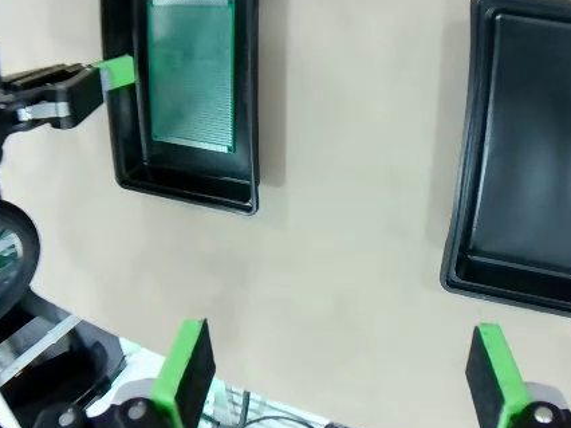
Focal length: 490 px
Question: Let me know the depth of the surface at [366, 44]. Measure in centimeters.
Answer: Roughly 29.0 centimeters from the viewpoint.

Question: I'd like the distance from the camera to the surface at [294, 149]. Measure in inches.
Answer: Somewhere near 13.7 inches.

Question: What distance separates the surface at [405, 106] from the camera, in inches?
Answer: About 11.6 inches from the camera.

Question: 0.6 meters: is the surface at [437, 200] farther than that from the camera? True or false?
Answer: false

